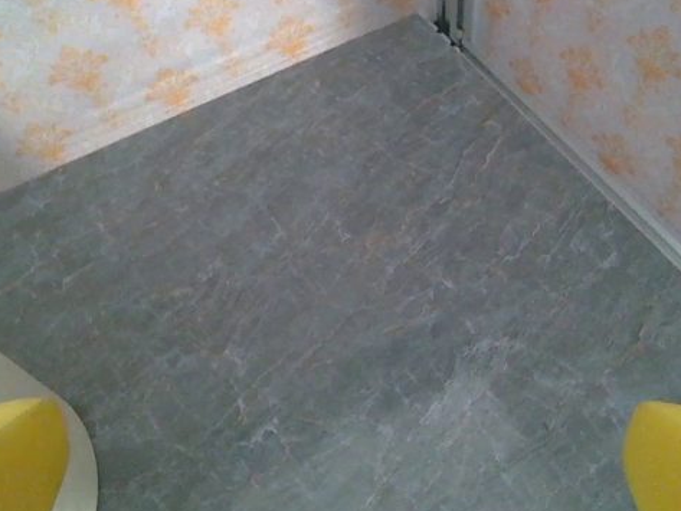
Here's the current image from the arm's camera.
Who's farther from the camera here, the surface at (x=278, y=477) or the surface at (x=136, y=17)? surface at (x=136, y=17)
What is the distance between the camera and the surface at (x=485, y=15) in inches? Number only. 25.3
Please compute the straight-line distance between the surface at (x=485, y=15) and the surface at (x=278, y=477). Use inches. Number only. 21.3
